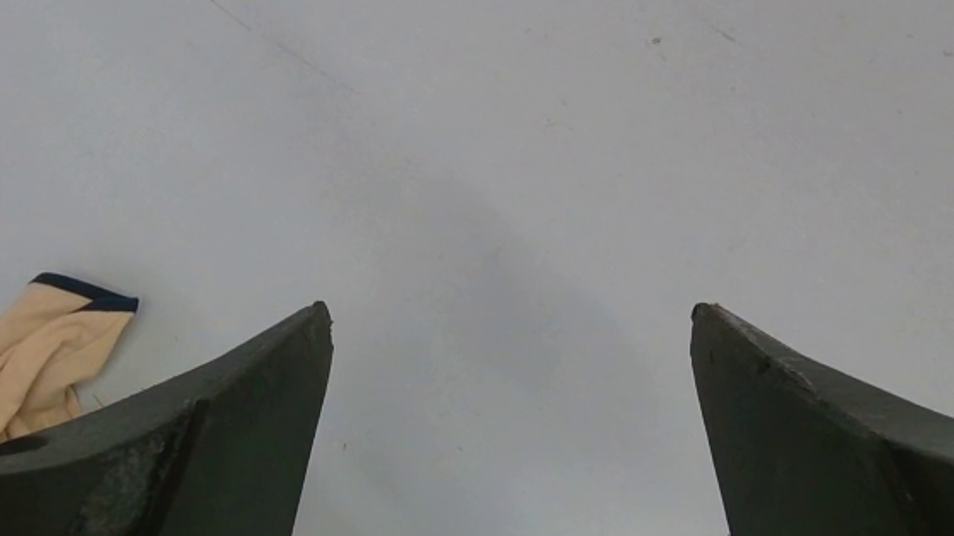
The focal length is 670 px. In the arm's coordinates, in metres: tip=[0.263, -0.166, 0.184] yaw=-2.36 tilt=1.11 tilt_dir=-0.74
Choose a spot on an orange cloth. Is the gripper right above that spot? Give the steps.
Orange cloth: pixel (55, 337)
Where the gripper would land: (550, 358)
Offset right in the picture ≈ -0.228 m
Offset up in the picture ≈ 0.010 m
Picture right, in the arm's axes = (cos(yaw), sin(yaw)) = (cos(-2.36), sin(-2.36)) = (-0.710, -0.704)
Picture up, in the arm's axes = (-sin(yaw), cos(yaw)) = (0.704, -0.710)
Move = offset right · picture right + offset up · picture up = -0.228 · (-0.710, -0.704) + 0.010 · (0.704, -0.710) = (0.169, 0.153) m
Goal = tip + move = (0.263, -0.166) + (0.169, 0.153) = (0.432, -0.013) m
Length of the move = √(0.169² + 0.153²) = 0.228 m
Lined up (within 0.02 m)? 0.228 ≥ 0.02, so no
